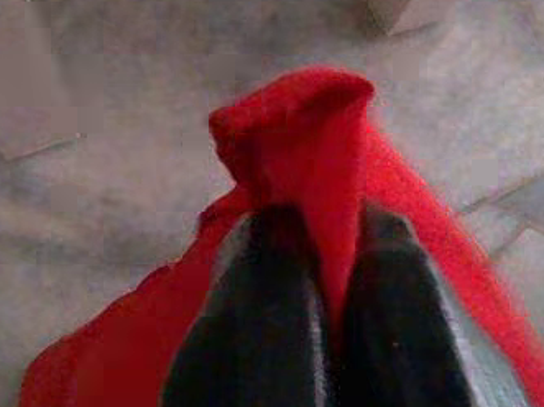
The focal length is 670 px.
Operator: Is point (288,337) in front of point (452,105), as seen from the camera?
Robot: yes
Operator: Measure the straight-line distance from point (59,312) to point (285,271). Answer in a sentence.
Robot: The real-world distance between point (59,312) and point (285,271) is approximately 486 mm.
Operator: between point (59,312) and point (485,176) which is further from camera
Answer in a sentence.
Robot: Between point (485,176) and point (59,312), the one that lies farther from the camera is point (485,176).
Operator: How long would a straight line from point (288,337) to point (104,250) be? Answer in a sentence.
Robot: In the real scene, point (288,337) and point (104,250) are separated by 490 mm, point to point.
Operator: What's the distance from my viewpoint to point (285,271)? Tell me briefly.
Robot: The photo places point (285,271) at a depth of 67 mm.
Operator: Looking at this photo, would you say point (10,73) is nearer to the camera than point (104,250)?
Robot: yes
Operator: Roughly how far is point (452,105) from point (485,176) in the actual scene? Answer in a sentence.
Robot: Taking depth into account, point (452,105) and point (485,176) are 71 mm apart.
